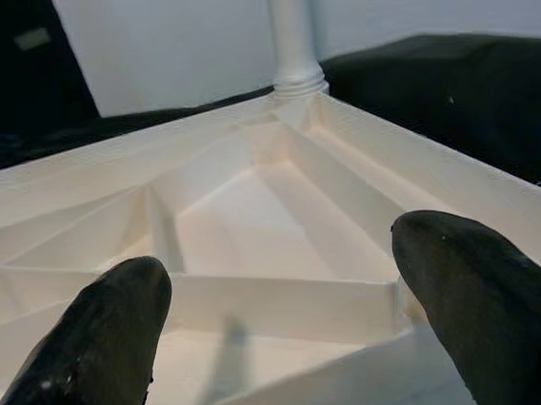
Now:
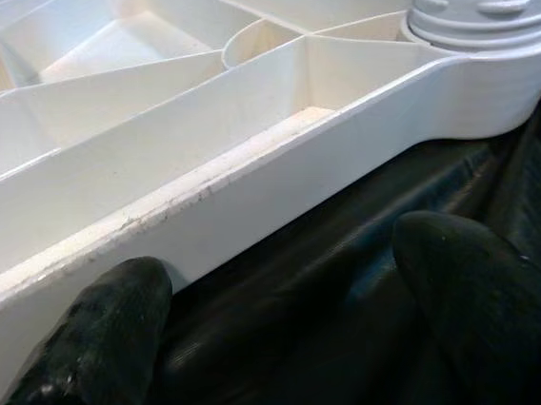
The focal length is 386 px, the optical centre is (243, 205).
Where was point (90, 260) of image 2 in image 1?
out of view
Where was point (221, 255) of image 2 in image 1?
out of view
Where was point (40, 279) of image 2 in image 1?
out of view
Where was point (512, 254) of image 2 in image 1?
on the gripper
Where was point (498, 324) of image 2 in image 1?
on the gripper
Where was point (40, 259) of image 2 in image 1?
out of view
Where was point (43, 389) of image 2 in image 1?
on the gripper
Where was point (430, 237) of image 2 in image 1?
on the gripper
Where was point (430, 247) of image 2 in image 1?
on the gripper
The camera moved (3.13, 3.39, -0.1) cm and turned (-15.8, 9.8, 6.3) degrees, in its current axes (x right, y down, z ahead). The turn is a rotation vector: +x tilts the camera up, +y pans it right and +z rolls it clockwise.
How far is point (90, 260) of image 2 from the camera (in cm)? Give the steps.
Same point in image 1: out of view, so can't triangulate
Depth ≈ 8.8 cm
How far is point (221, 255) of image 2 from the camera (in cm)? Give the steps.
Same point in image 1: out of view, so can't triangulate
Depth ≈ 10.9 cm
